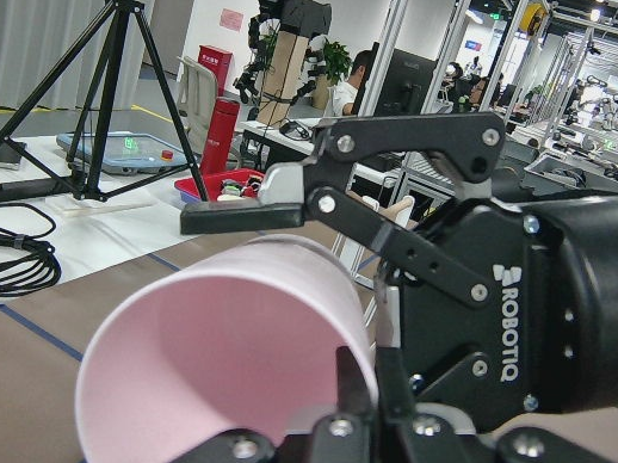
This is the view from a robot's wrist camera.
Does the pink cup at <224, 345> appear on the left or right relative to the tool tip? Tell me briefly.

Should be left.

